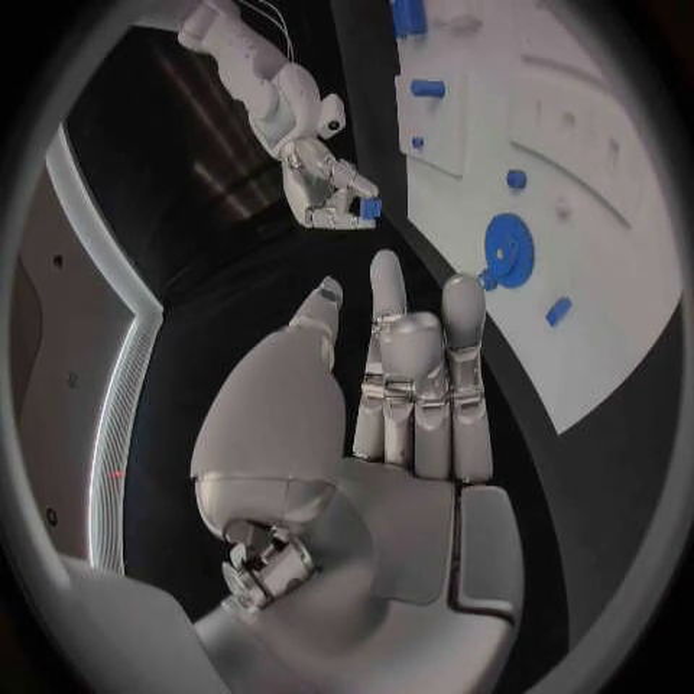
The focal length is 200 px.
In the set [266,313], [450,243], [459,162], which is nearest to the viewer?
[459,162]

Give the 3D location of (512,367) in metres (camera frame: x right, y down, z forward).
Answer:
(0.201, 0.020, 0.199)

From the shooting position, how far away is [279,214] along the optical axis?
1.235m

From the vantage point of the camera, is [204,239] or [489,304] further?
[204,239]

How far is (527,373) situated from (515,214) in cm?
14.0

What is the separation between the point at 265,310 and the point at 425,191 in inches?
36.30

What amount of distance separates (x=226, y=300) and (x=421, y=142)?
4.175ft

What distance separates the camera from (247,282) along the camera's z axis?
1.144 meters

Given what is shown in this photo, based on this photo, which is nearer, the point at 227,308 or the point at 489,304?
the point at 489,304

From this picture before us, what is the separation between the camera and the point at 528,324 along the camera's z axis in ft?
0.520

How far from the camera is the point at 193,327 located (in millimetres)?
1045

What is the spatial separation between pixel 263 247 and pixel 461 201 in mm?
1433

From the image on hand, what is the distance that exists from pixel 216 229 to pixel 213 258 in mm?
202

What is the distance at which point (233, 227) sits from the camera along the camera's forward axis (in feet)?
3.803

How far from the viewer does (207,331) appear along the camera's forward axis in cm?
99.8

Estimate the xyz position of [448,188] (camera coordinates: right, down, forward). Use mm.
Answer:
(130, -170, 213)

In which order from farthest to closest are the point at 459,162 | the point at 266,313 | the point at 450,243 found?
the point at 266,313
the point at 450,243
the point at 459,162

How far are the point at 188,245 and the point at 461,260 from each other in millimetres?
1654

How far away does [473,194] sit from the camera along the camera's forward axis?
6.95 inches

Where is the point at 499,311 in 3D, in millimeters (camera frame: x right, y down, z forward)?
(180, -36, 199)

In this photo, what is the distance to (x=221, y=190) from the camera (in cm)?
94.5

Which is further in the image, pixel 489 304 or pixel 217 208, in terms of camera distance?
pixel 217 208

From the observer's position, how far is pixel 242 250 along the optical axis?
1.304m
